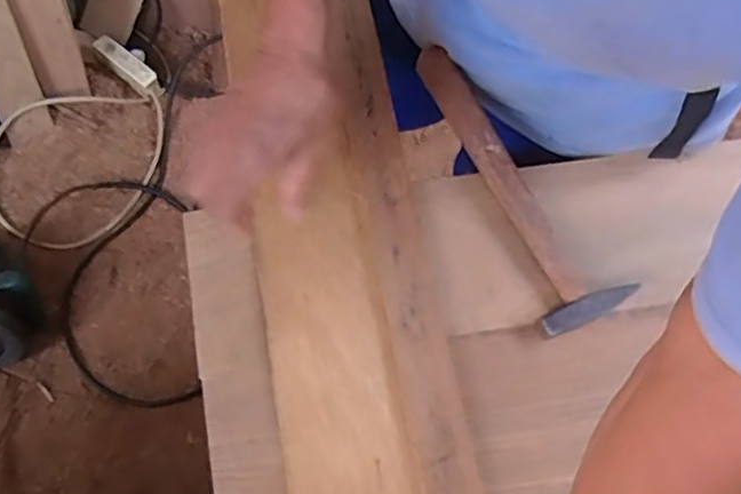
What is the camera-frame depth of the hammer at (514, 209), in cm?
59.3
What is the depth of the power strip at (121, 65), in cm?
140.0
